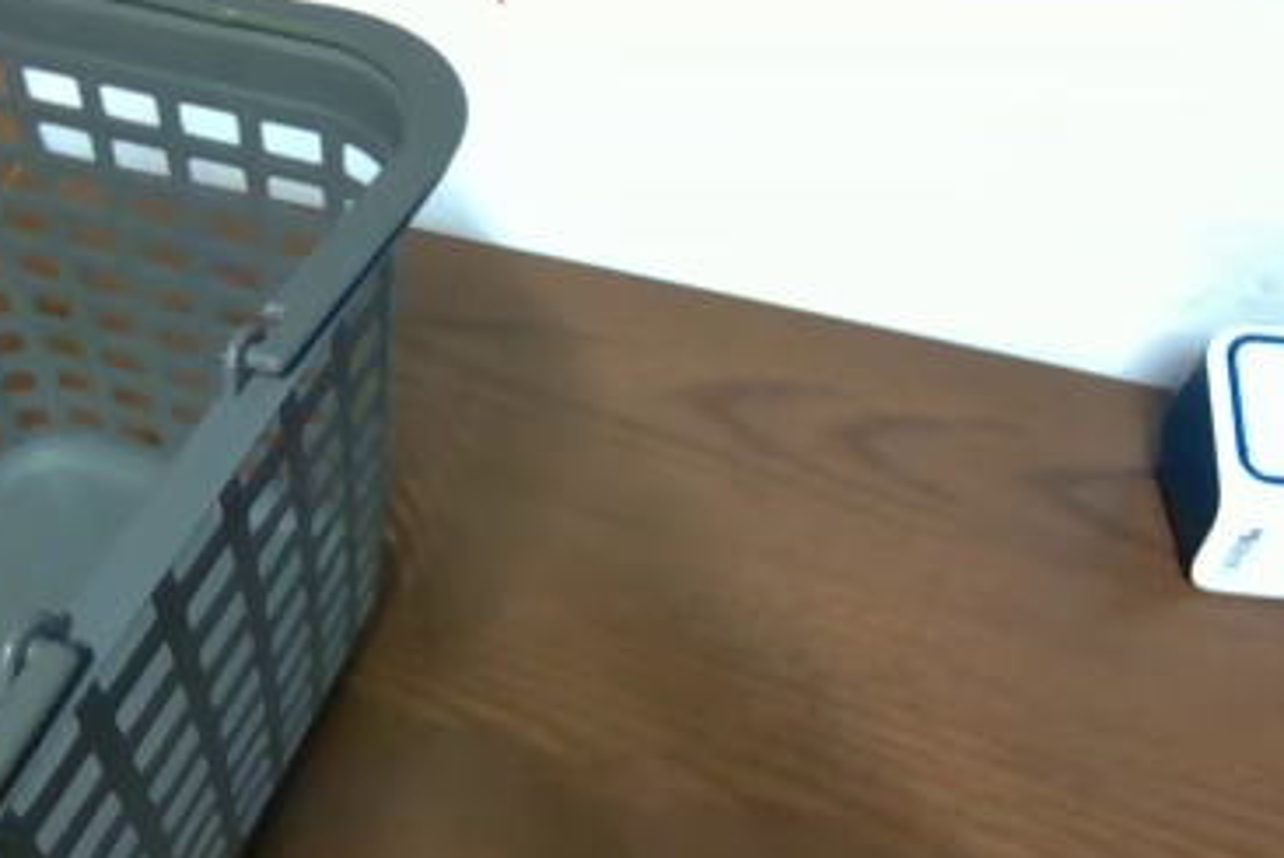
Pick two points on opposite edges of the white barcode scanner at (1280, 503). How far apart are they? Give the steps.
True size ≈ 13.7 cm
Endpoints: (1280, 330), (1280, 597)
Size in pixels = 597 - 330 = 267 px
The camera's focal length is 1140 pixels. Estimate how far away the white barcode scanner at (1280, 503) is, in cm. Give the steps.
Depth = focal length × true size / size in pixels = 1140 × 13.7 / 267 = 58.5 cm
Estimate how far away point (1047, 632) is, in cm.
57.6
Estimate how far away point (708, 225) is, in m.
0.71
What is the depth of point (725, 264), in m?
0.72
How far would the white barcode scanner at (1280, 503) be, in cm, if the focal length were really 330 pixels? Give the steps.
Depth = focal length × true size / size in pixels = 330 × 13.7 / 267 = 16.9 cm
